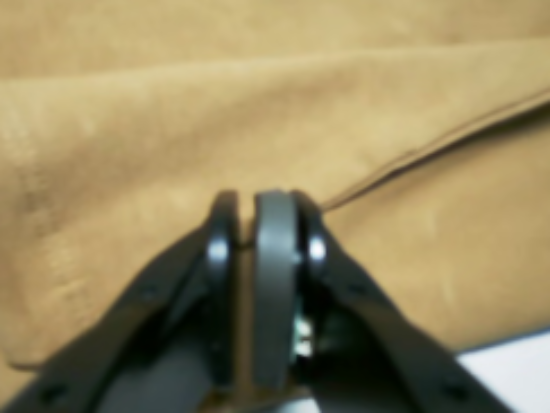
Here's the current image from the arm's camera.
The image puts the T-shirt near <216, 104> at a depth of 5.5 inches.
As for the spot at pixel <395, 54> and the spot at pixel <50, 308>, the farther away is the spot at pixel <395, 54>.
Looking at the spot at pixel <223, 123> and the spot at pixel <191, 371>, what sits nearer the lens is the spot at pixel <191, 371>.
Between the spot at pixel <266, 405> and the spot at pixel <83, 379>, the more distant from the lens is the spot at pixel <266, 405>.
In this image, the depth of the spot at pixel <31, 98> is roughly 5.0 inches.
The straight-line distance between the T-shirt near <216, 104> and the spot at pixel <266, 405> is 3.5 inches.
